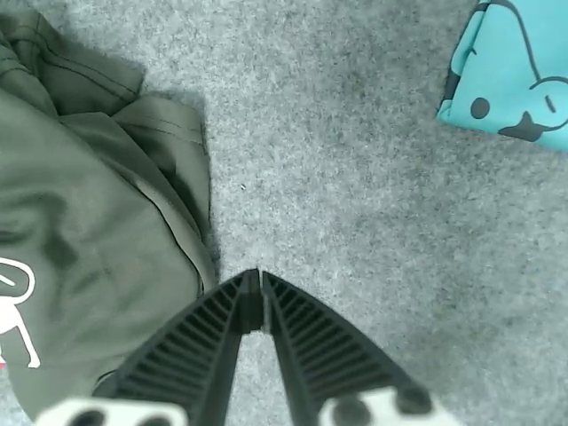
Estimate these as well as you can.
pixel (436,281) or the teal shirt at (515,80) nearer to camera The teal shirt at (515,80)
